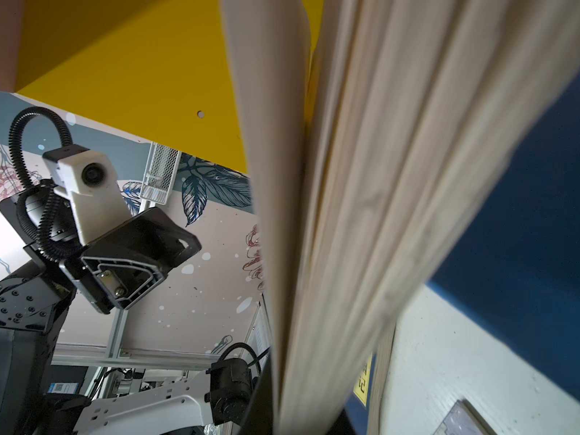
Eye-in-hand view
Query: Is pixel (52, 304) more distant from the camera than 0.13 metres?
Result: Yes.
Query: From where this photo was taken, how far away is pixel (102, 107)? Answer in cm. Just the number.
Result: 20.5
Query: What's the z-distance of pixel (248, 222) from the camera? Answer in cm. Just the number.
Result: 69.3
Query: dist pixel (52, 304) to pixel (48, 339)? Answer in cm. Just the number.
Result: 5.8
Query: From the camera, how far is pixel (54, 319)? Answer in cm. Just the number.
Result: 30.4
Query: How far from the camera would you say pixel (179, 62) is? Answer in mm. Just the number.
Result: 209
